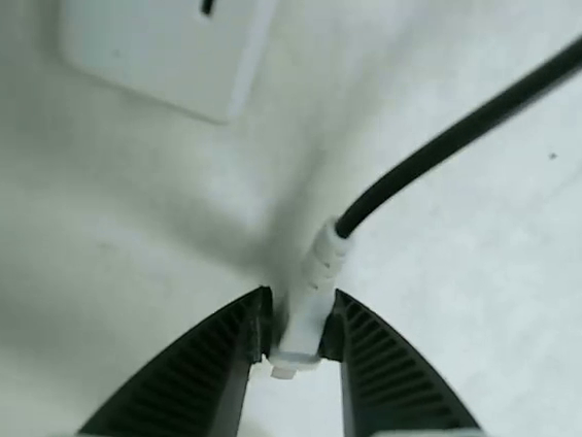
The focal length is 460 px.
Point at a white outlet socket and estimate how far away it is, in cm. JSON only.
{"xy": [164, 53], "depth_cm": 7.0}
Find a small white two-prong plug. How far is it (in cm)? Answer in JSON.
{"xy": [312, 272], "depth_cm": 10.7}
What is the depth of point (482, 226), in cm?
11.1
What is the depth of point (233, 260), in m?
0.122
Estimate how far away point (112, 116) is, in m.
0.099
